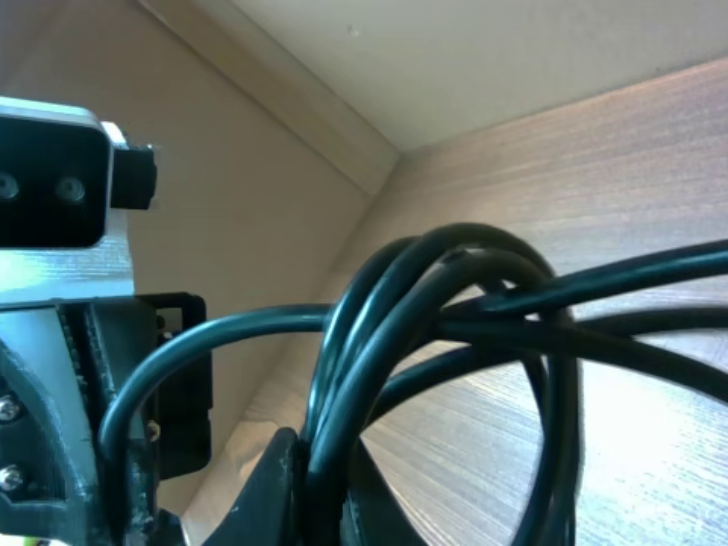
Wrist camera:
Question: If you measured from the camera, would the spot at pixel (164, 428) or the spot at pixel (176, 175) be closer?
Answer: the spot at pixel (164, 428)

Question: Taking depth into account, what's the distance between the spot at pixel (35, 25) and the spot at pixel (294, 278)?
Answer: about 57.9 cm

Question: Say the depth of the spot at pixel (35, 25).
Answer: about 70.9 cm

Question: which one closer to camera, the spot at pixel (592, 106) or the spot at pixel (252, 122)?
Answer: the spot at pixel (592, 106)

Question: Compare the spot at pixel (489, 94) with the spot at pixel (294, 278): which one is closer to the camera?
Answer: the spot at pixel (489, 94)

